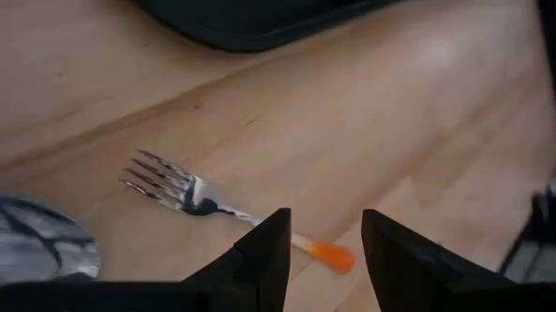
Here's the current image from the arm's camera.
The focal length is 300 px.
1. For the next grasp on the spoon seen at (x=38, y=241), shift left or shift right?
Left
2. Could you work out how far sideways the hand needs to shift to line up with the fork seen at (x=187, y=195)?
8 centimeters to the left
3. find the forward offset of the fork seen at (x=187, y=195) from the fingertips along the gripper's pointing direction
About 6 centimeters
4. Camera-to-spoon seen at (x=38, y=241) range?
About 13 centimeters
